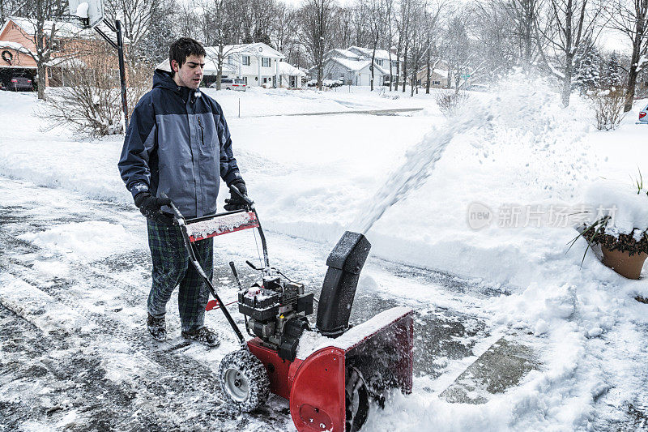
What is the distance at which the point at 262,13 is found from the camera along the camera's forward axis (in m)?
57.2

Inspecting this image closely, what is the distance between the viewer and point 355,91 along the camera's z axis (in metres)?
48.4

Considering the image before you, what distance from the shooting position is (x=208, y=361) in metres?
3.19

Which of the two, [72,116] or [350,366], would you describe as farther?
[72,116]

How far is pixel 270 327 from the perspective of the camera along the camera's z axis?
8.20 ft

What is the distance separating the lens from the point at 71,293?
419cm

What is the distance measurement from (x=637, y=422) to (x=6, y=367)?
362 cm

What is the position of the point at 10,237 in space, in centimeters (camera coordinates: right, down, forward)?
(-359, 25, 576)

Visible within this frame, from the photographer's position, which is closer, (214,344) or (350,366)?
(350,366)

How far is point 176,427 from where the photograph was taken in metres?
2.53

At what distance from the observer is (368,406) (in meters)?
2.39

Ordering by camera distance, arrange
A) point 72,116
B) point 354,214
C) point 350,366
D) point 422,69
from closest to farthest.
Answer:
point 350,366
point 354,214
point 72,116
point 422,69

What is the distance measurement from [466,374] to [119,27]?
393 inches

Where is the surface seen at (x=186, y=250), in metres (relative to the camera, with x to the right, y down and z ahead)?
(-0.88, 0.22, 3.21)

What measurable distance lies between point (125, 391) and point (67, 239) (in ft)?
10.9

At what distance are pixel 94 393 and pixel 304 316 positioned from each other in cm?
130

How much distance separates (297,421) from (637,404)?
1943mm

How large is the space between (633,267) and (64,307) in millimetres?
4729

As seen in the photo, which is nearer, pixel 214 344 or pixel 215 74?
pixel 214 344

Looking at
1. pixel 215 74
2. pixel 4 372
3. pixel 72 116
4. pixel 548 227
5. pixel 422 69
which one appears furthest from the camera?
pixel 422 69

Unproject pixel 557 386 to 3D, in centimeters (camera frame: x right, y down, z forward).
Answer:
(136, 99, 291)

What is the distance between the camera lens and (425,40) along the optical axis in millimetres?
48969

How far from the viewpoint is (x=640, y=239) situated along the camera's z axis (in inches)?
166
